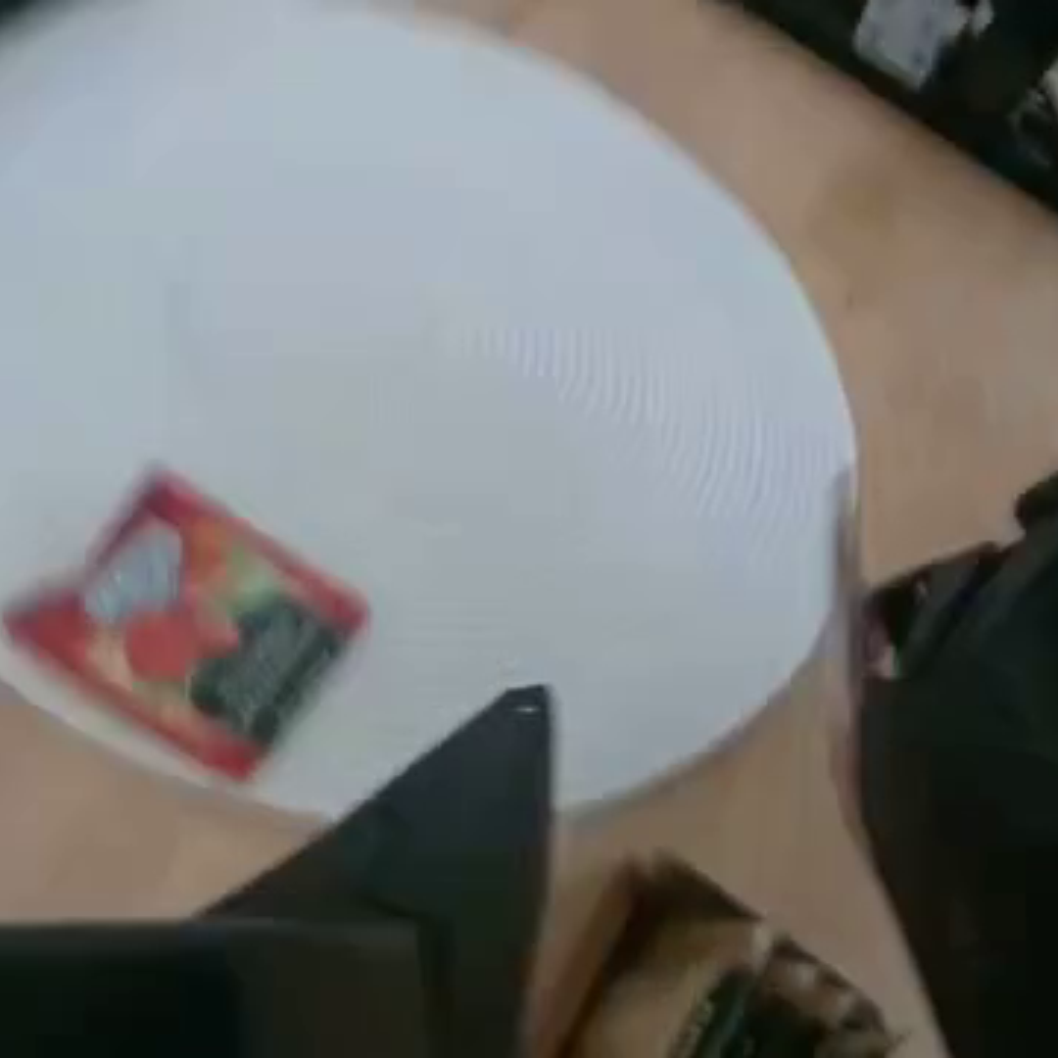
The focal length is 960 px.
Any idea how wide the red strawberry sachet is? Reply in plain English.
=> Best guess: 7.3 centimetres.
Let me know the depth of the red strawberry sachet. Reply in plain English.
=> Estimated at 27.6 centimetres.
